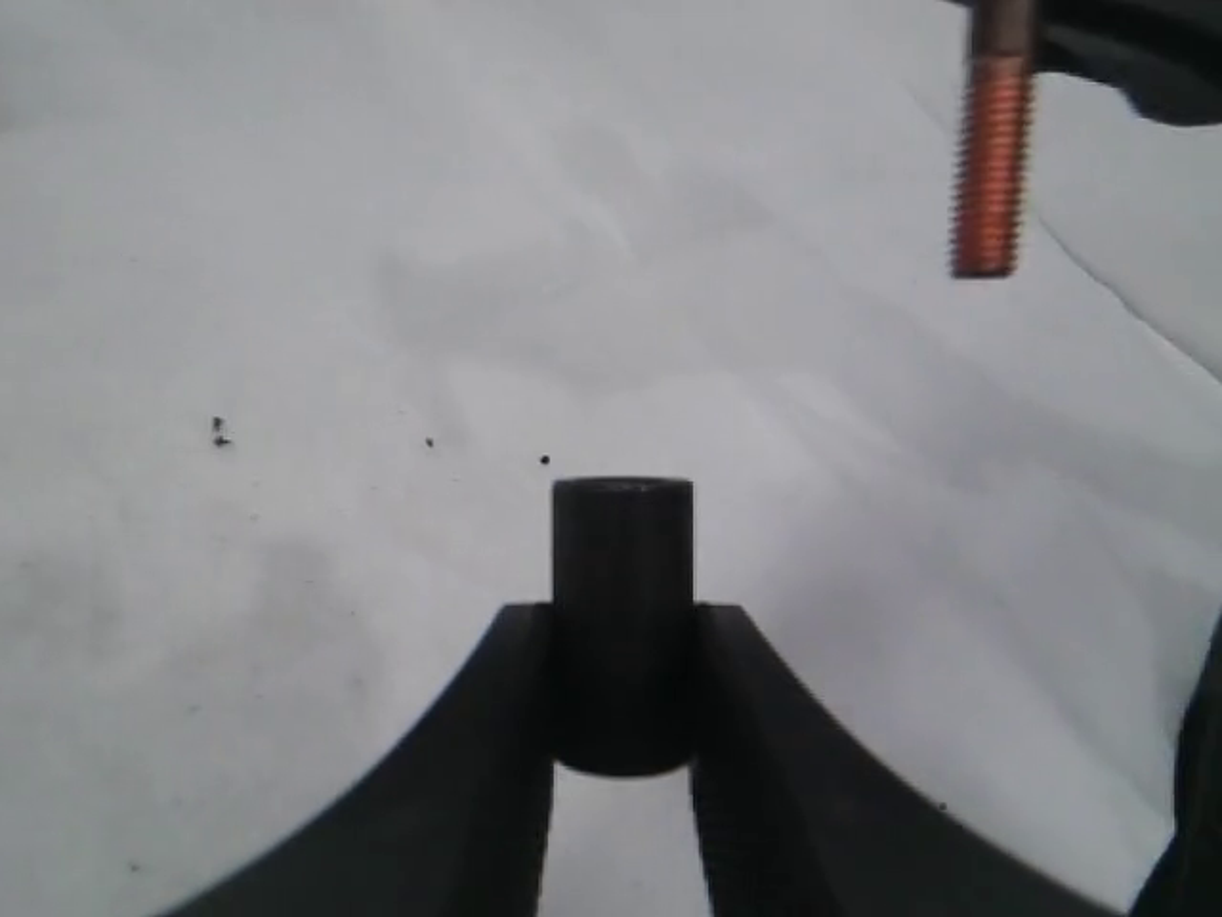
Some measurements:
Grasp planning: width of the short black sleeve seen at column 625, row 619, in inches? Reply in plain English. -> A gripper closing on the short black sleeve seen at column 625, row 619 needs an opening of about 0.7 inches.
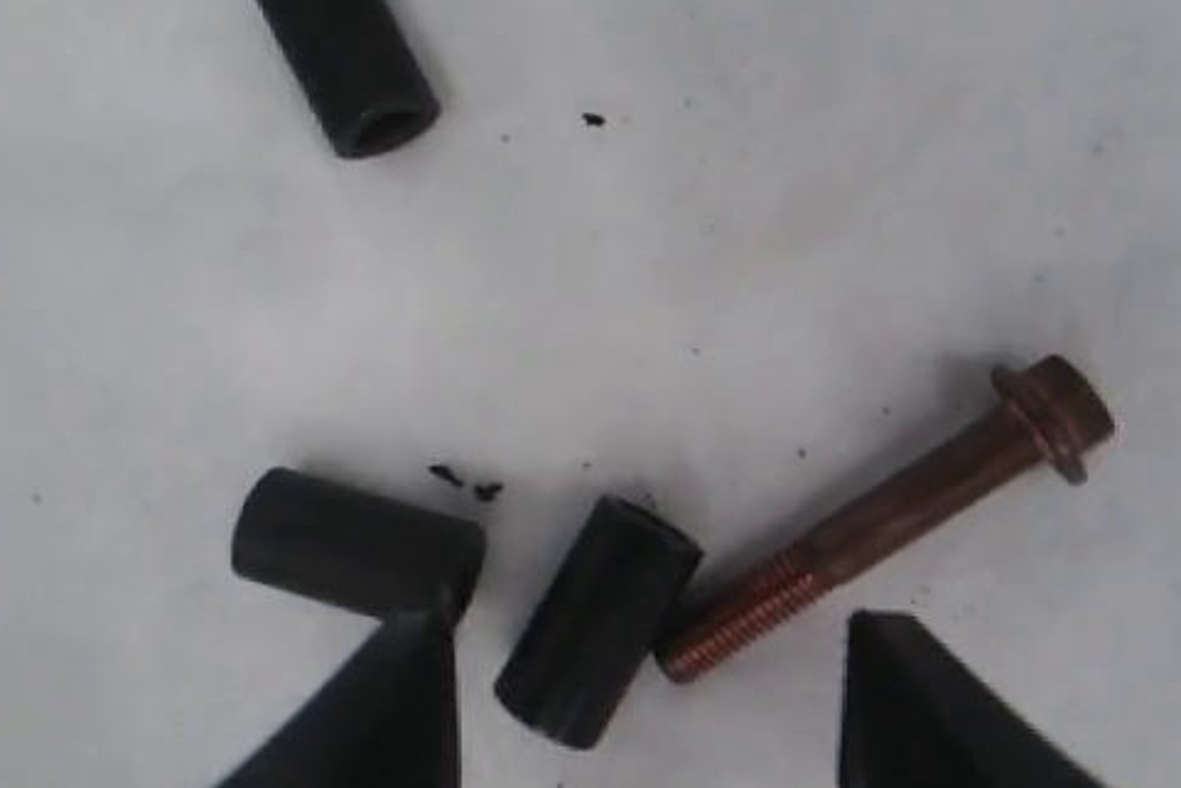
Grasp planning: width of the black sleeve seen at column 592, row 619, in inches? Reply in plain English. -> A gripper closing on the black sleeve seen at column 592, row 619 needs an opening of about 0.7 inches.
